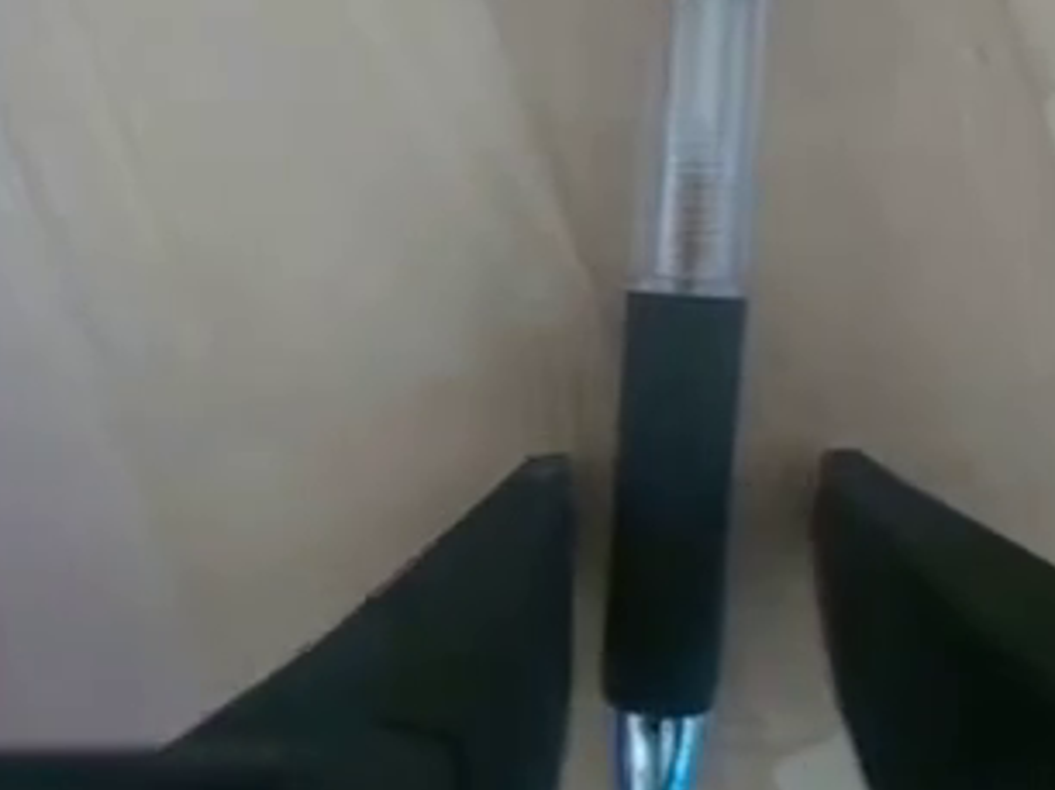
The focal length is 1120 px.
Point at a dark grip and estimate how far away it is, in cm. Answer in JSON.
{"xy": [660, 643], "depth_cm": 9.3}
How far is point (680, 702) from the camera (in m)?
0.093
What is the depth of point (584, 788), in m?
0.100
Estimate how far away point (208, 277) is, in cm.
9.5
